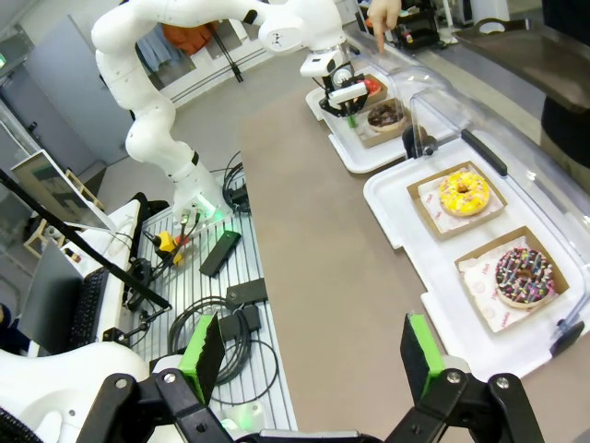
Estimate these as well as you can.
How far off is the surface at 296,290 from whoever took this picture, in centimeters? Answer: 59.3 cm
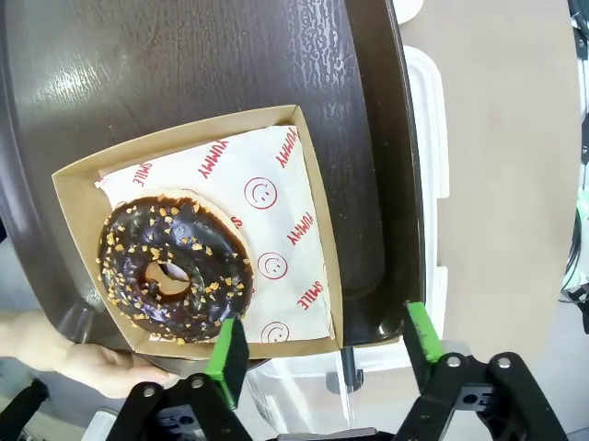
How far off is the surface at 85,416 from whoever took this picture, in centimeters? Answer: 240.9 cm
